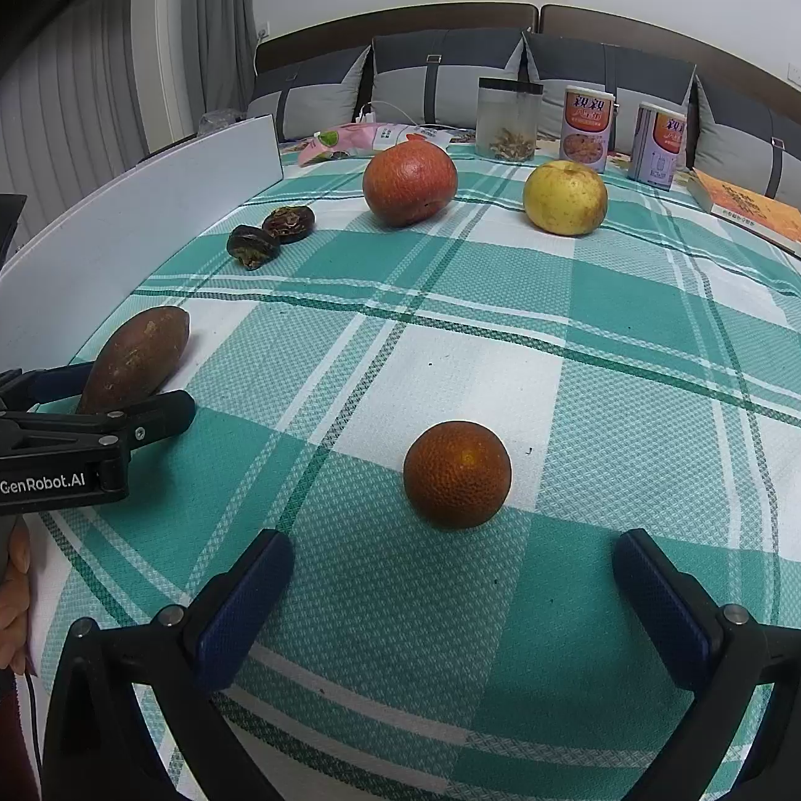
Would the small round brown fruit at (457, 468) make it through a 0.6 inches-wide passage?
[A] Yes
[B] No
B

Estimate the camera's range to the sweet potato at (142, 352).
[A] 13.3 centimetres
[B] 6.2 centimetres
A

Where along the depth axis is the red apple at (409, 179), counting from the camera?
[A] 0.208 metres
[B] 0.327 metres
A

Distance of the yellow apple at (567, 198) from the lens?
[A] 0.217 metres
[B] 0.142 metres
A

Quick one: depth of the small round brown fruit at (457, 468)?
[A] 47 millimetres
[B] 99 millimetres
B

